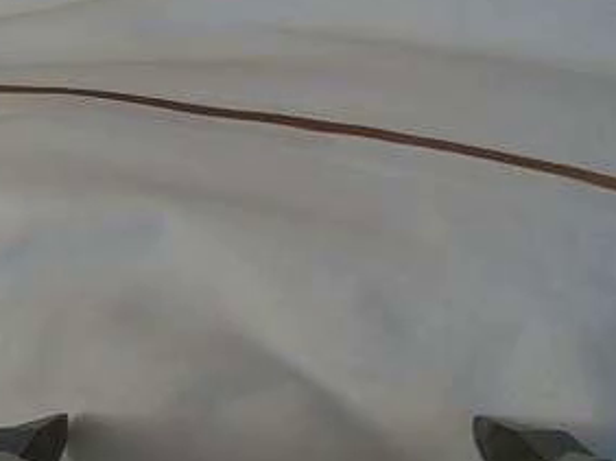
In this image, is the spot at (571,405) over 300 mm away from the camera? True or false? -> False
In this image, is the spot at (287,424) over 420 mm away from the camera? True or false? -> False
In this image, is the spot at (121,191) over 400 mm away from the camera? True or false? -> False
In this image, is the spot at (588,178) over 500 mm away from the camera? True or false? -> False
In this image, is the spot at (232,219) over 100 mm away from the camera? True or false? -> True
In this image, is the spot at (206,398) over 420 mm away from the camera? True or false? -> False
